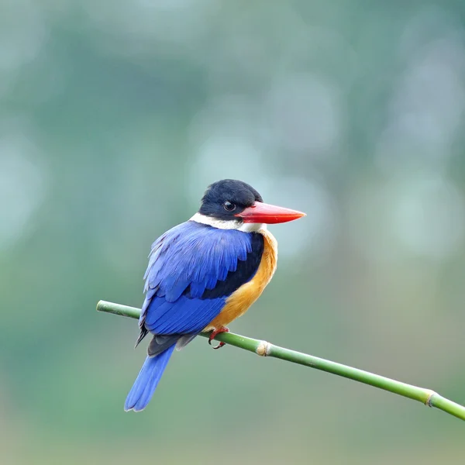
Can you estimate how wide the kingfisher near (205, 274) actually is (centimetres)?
10.0

